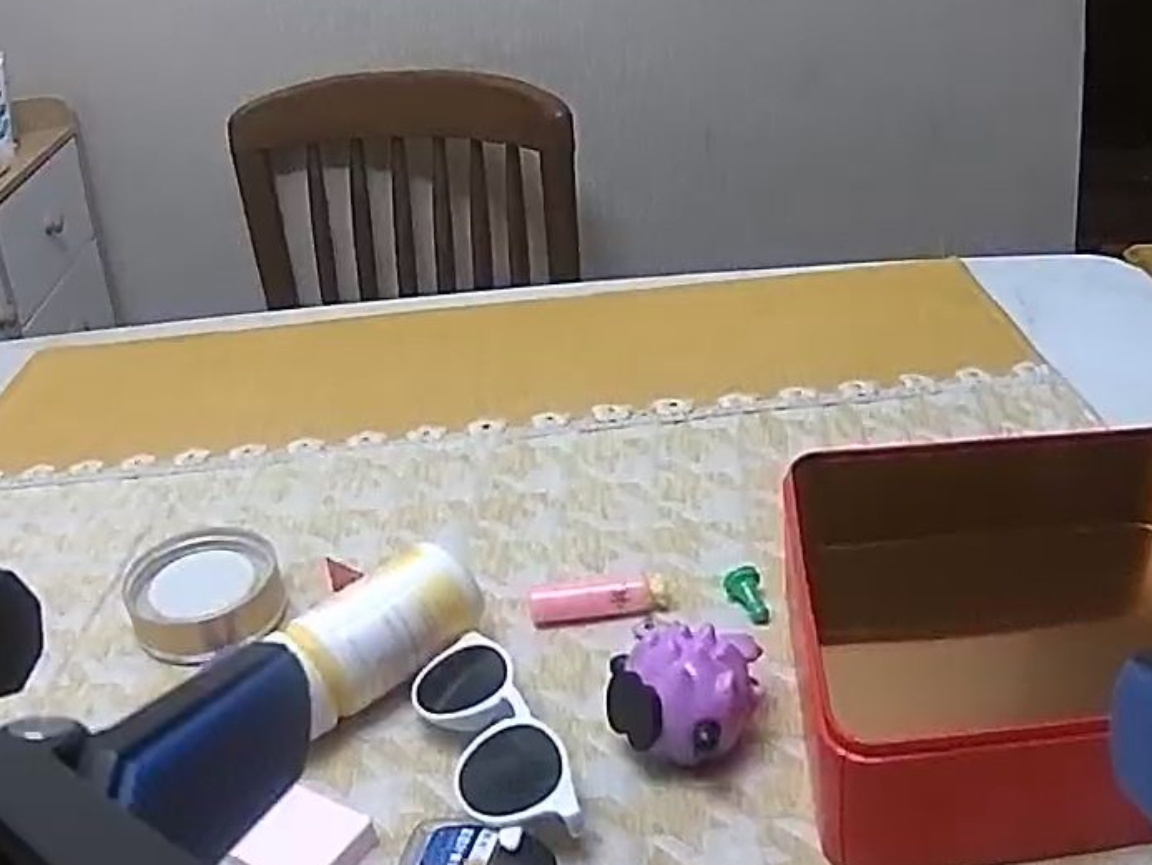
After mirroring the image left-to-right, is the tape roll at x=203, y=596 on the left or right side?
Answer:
right
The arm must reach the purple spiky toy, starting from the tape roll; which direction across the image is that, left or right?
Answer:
right
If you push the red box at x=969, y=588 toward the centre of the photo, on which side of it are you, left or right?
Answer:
right
